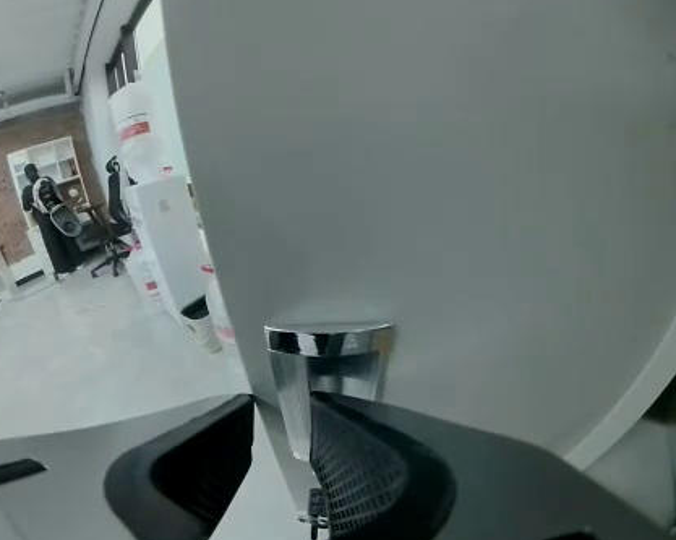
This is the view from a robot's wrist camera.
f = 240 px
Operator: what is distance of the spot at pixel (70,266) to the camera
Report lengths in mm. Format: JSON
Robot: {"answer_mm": 1945}
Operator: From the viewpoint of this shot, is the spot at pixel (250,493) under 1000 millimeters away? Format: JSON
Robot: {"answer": true}
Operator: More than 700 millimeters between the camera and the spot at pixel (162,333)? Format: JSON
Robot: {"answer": true}
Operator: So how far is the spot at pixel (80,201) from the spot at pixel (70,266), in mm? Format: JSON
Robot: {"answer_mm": 914}
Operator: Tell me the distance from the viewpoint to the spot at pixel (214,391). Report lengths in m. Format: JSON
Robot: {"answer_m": 0.880}
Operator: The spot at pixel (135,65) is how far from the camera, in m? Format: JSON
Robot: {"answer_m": 1.449}
